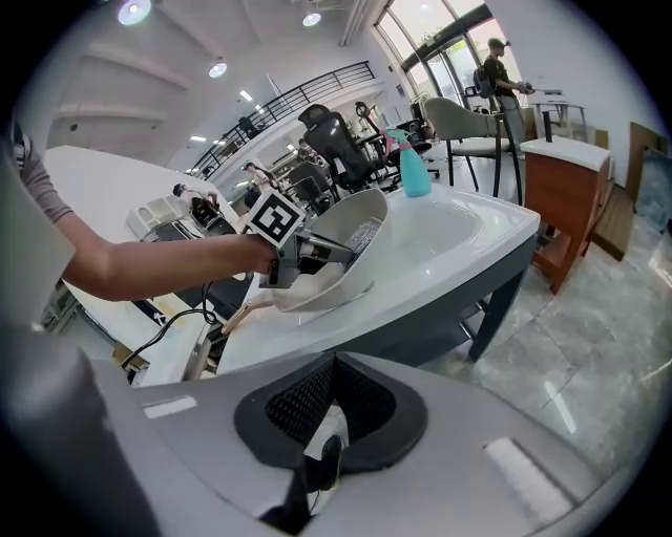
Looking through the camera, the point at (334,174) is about 154.4 cm away.
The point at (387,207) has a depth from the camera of 21.4 cm.
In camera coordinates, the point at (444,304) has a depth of 21.5 cm.
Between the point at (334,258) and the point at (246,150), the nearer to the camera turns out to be the point at (334,258).
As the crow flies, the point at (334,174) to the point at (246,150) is 505.9 cm.
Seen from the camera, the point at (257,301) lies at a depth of 34.2 cm.
